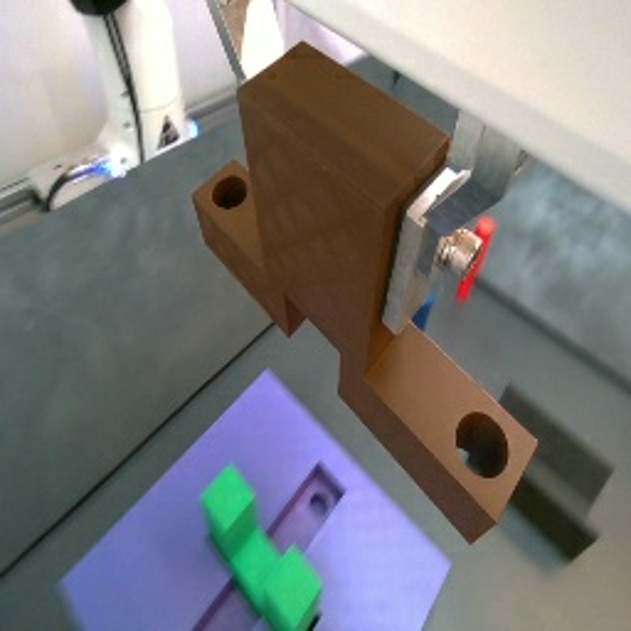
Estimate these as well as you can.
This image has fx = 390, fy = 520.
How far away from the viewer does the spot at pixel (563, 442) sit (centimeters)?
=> About 42.8 cm
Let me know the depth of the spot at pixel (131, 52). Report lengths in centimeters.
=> About 51.0 cm
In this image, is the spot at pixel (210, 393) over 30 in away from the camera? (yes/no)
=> No
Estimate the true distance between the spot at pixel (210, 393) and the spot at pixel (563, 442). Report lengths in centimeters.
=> About 41.0 cm
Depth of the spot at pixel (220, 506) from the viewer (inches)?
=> About 11.5 in
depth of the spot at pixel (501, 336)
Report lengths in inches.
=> About 21.7 in
